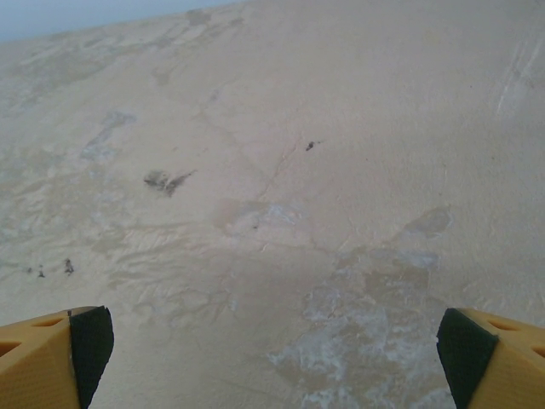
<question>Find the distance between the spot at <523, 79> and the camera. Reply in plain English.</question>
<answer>That's 22.8 centimeters.</answer>
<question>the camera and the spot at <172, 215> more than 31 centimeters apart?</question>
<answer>No</answer>
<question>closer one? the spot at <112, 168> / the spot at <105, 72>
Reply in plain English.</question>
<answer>Closer: the spot at <112, 168></answer>
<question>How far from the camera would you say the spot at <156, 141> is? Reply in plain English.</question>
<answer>I'd say 25.0 centimeters.</answer>
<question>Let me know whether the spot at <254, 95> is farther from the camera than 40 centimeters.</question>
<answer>No</answer>
